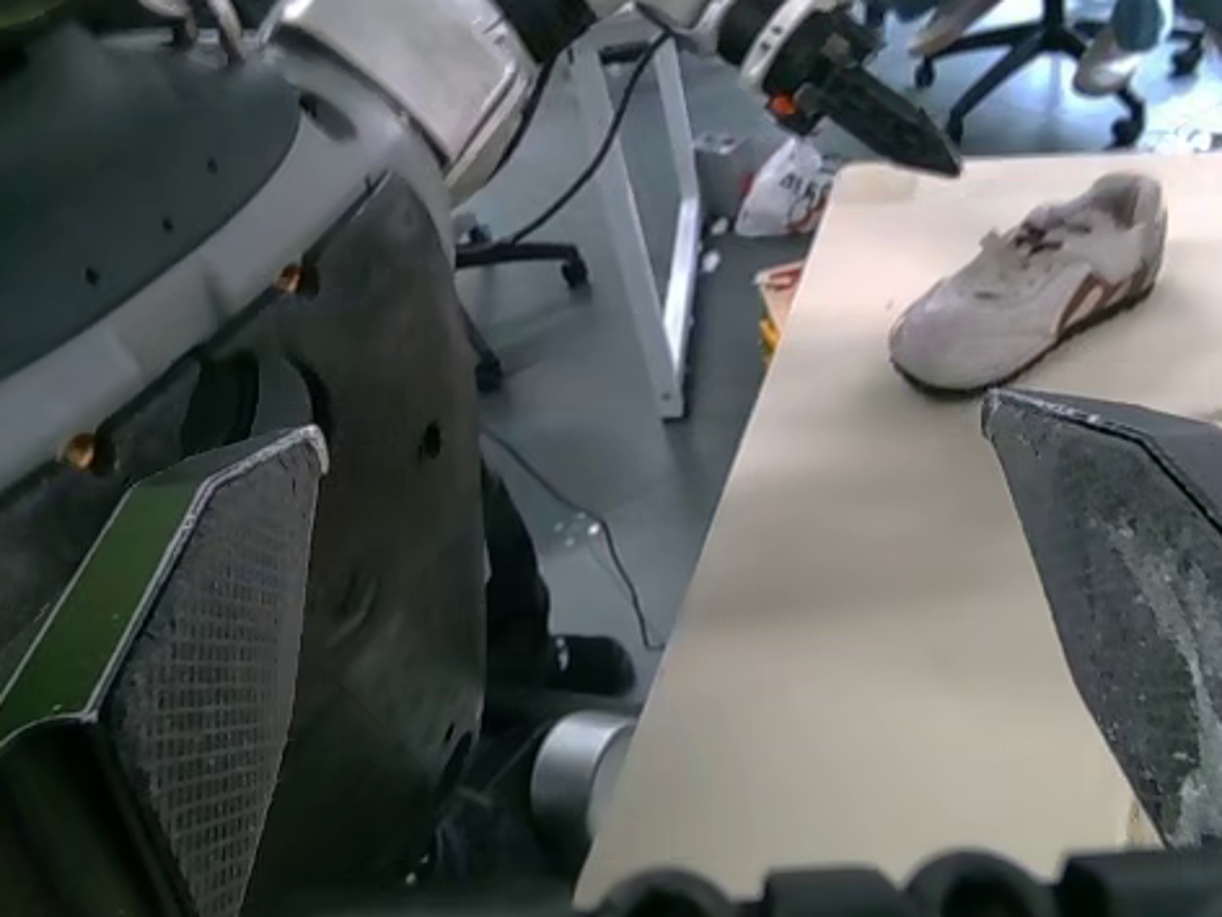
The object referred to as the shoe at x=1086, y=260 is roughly 151 mm long.
